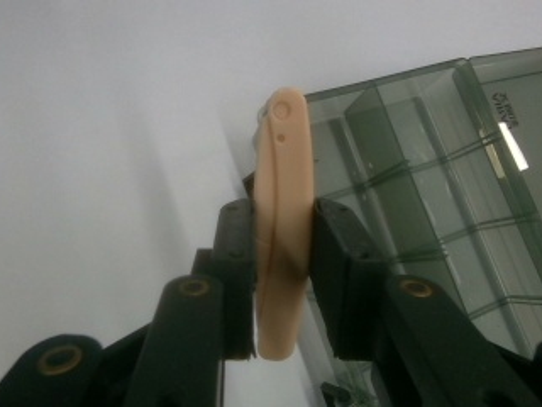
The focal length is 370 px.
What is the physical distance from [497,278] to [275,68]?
19.2 cm

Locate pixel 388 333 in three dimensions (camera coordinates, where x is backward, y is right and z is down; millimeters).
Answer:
(-68, 21, 23)

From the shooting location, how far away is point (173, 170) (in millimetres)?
204

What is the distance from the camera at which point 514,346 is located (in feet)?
0.761

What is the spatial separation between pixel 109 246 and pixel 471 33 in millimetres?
290

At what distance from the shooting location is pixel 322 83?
0.239 meters

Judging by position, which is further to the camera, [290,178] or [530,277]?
[530,277]

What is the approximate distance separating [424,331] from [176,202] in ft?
0.535

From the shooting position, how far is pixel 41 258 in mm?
178

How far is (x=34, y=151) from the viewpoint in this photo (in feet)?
0.615

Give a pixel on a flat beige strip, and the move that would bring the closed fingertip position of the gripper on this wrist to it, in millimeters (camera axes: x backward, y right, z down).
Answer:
(283, 221), offset (28, 1, -2)

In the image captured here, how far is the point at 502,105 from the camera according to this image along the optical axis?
0.819 ft

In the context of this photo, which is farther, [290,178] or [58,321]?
[58,321]

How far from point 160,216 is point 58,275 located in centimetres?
5.8

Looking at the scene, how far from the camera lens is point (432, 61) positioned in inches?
10.45

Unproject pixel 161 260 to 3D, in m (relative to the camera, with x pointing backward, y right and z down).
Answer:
(-0.193, -0.058, 0.030)

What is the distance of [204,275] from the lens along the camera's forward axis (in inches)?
2.82

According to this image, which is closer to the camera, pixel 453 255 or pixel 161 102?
pixel 161 102
